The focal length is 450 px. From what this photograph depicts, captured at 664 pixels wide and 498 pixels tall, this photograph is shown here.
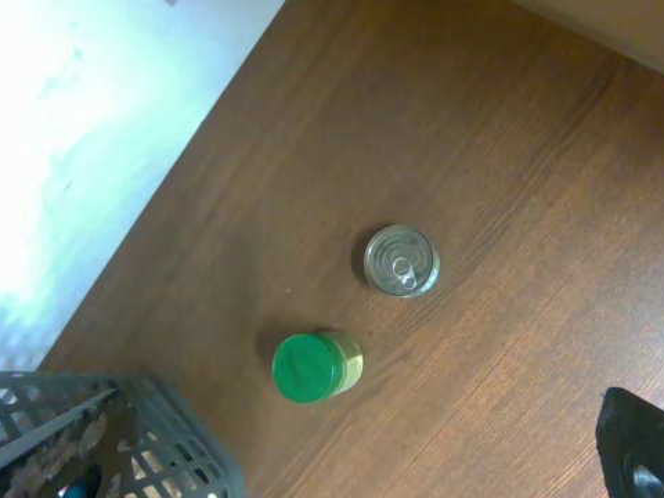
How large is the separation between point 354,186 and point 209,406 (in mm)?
324

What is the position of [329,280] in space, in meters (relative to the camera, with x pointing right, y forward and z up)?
(-0.001, 0.525, -0.036)

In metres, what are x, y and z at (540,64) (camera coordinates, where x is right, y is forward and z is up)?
(0.222, 0.459, 0.197)

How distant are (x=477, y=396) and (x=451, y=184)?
0.731 ft

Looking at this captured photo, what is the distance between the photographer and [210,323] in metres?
0.584

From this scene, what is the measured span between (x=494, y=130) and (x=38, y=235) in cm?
55.2

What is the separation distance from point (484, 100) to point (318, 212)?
22.7 centimetres

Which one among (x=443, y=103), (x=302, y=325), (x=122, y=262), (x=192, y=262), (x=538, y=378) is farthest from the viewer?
(x=122, y=262)

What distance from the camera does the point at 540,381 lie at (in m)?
0.419

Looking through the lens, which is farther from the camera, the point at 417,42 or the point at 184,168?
the point at 184,168

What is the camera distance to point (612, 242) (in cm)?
40.9

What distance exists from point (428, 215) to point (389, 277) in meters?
0.085

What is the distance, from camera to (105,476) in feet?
0.290

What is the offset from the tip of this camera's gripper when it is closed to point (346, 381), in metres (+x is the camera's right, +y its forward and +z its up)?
(0.008, 0.355, -0.098)

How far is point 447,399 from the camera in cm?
45.3

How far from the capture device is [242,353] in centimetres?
55.9

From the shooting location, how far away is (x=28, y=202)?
53.9 centimetres

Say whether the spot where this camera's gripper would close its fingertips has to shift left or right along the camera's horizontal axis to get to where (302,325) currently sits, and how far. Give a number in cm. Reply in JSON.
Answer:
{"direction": "left", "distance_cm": 4.1}

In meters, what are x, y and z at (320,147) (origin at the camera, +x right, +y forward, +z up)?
(-0.013, 0.555, 0.125)

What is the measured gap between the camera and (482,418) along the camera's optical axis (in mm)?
436

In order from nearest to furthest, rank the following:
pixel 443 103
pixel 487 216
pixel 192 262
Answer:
pixel 487 216 < pixel 443 103 < pixel 192 262

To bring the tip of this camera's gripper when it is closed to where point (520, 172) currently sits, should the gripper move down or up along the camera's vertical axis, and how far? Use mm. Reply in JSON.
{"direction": "up", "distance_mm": 115}

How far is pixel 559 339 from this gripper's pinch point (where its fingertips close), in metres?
0.390

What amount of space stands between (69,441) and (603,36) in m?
0.535

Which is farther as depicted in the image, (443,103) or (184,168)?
(184,168)

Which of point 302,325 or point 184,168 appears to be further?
point 184,168

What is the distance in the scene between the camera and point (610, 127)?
0.422 m
